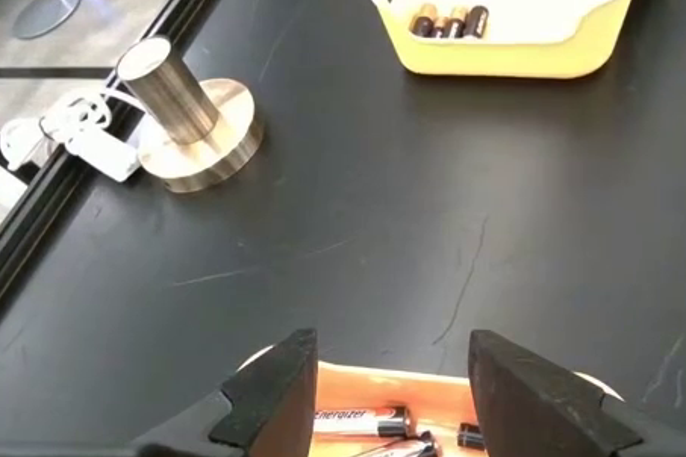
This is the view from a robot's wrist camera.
Q: If you covered the half of the photo that doesn't show the part of the yellow tray at pixel 565,59, which half would stay visible, right or left?
A: Right.
Q: To put the yellow tray at pixel 565,59 dead centre, is aiming the camera a bit more to the right the correct fix?
A: Yes.
